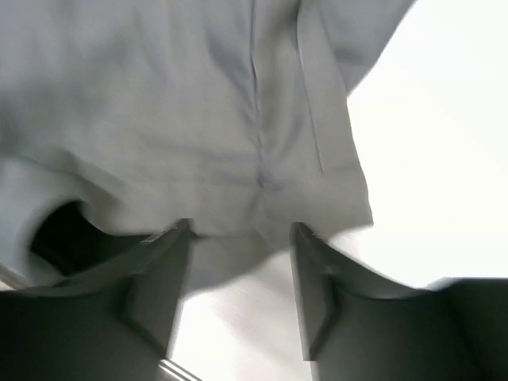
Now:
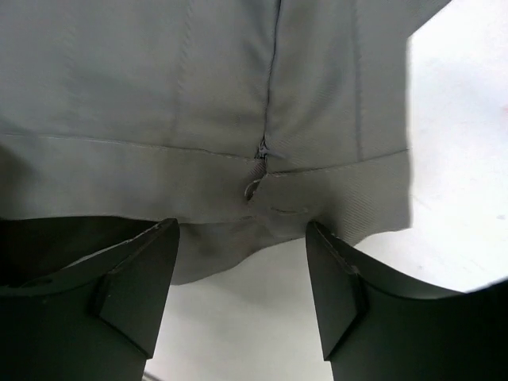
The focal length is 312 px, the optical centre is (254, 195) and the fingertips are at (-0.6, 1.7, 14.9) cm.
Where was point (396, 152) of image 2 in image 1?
[346, 165]
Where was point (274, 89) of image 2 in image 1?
[261, 136]
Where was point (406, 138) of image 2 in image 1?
[352, 155]
